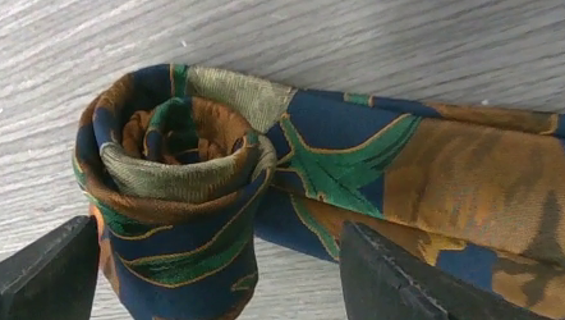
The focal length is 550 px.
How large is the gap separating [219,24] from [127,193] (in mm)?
78

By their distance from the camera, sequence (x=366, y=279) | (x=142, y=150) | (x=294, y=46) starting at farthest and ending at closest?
(x=294, y=46)
(x=142, y=150)
(x=366, y=279)

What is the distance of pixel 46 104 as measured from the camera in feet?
0.692

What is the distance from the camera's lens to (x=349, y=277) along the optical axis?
0.139 meters

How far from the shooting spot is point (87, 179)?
12.8 cm

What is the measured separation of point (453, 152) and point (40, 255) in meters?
0.106

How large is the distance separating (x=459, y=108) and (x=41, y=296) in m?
0.116

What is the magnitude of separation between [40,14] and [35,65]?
0.065 ft

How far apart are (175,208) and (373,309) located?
0.156 ft

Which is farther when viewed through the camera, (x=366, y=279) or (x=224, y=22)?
(x=224, y=22)

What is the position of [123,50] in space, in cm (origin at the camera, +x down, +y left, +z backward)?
(-4.0, 5.8, -19.6)

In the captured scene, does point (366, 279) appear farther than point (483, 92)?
No

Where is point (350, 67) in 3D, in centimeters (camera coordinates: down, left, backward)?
(-2.8, -2.0, -17.0)

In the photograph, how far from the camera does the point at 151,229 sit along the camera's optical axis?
12.5cm

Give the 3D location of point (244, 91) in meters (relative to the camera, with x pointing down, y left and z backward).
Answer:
(-0.021, 0.012, -0.171)

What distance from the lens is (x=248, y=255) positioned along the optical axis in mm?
143

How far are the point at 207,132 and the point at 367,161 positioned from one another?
48 mm

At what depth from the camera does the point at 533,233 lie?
148 millimetres

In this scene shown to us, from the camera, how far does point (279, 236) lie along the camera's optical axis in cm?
17.9

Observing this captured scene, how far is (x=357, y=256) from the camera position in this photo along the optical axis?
131mm

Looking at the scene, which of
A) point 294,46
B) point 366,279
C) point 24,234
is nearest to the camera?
point 366,279

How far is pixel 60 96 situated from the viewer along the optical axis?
0.208 meters

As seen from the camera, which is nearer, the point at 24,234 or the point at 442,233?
the point at 442,233
